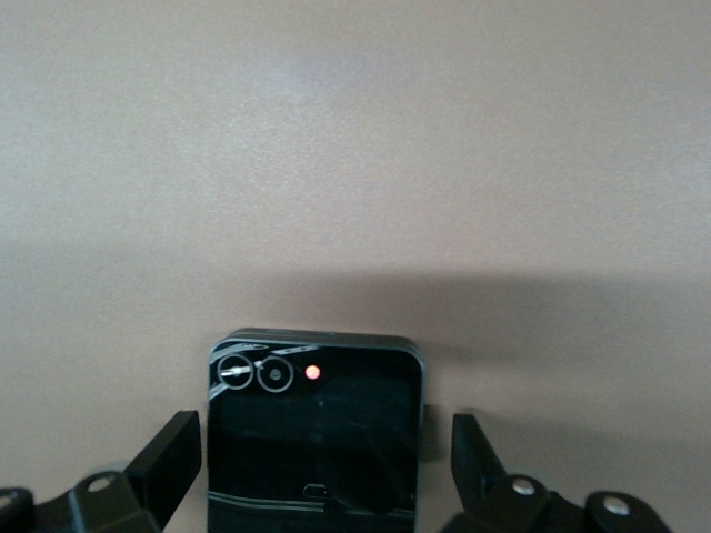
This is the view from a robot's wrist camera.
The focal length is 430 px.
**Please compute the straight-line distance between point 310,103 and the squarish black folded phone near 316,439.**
Approximately 11.2 cm

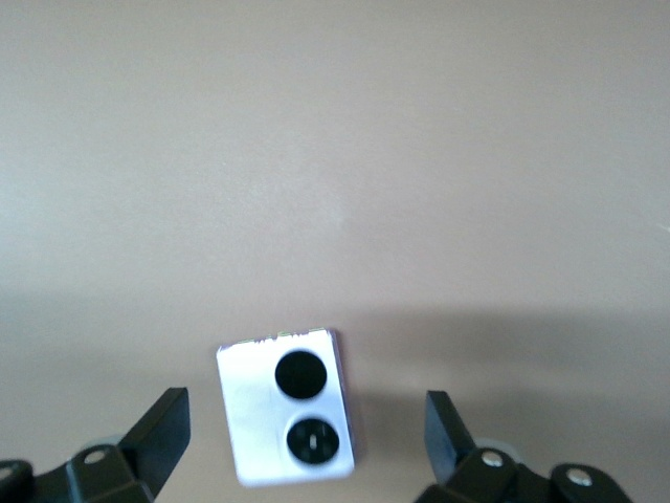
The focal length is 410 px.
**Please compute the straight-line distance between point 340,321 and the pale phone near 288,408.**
Approximately 6.0 cm

